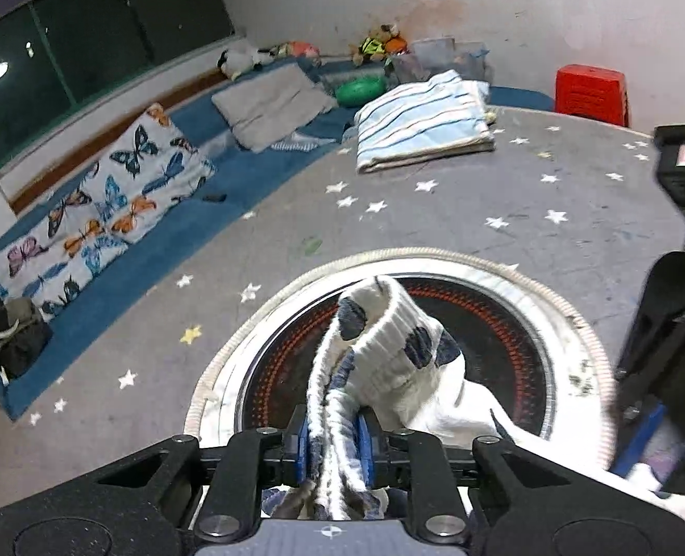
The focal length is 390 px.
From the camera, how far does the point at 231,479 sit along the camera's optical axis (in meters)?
0.07

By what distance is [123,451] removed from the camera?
26.2 cm

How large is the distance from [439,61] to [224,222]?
1.26 meters

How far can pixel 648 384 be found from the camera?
15.5 centimetres

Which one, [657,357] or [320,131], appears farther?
[320,131]

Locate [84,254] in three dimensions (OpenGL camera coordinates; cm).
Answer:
(-105.7, 12.4, -134.7)

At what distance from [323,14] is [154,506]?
8.720 ft

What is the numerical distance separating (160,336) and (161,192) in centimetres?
145.1

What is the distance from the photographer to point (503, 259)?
1.047 ft

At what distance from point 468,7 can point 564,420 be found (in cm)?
202.8

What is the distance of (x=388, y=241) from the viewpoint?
381 mm

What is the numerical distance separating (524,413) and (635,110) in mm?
1831

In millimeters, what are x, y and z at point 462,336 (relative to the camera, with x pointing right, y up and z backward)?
(88, -42, -271)

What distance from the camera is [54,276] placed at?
1.26 metres

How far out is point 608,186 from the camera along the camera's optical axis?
14.31 inches

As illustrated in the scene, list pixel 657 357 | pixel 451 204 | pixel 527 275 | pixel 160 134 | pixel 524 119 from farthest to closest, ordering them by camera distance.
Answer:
pixel 160 134, pixel 524 119, pixel 451 204, pixel 527 275, pixel 657 357

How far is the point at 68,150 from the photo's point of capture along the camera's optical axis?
181.0cm

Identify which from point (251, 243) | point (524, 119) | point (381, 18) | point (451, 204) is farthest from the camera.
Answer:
point (381, 18)

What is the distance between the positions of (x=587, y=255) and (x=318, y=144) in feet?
5.03

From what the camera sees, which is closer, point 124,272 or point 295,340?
point 295,340

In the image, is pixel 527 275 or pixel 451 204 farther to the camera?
pixel 451 204

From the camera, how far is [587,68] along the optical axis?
124.3 centimetres

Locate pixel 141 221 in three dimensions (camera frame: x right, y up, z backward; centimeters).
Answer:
(-86.3, 26.2, -150.5)
